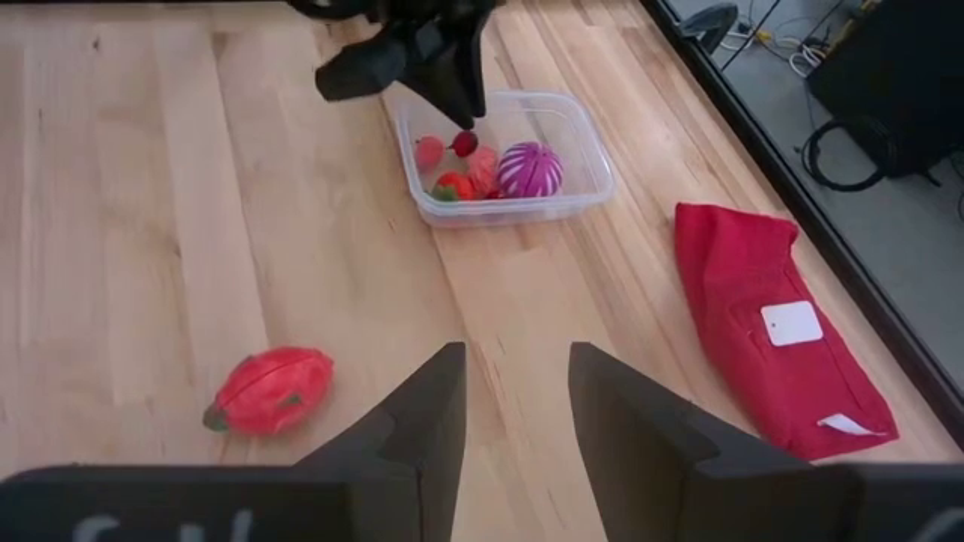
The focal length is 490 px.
If someone slid the red oval fruit near (x=273, y=390) farther out on the gripper's same side, would it move left or right as seen by the camera?
left

If the red oval fruit near (x=273, y=390) gets towed away from the middle of the image, which side goes first, right or left?
left

